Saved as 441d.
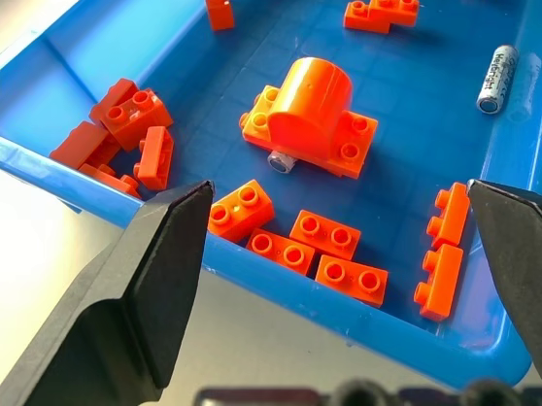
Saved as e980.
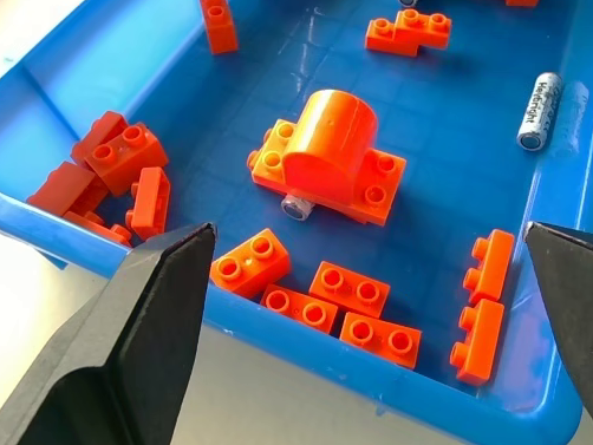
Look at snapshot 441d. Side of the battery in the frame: right.
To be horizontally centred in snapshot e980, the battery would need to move left.
